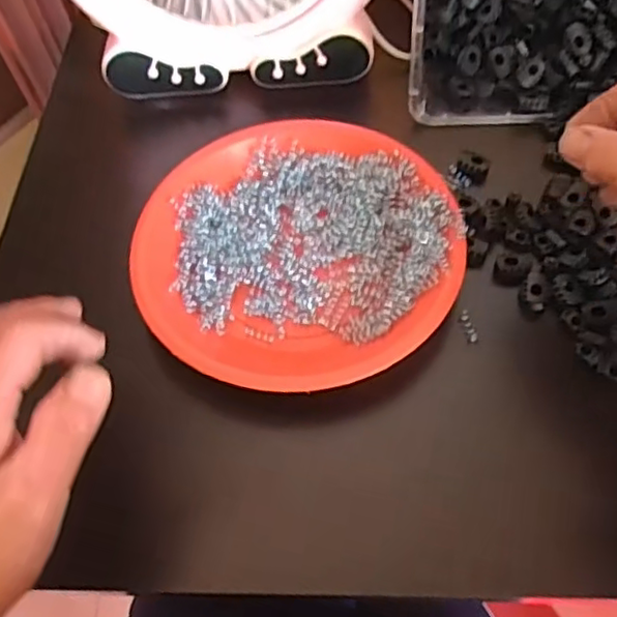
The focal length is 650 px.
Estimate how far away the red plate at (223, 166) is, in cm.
40.3
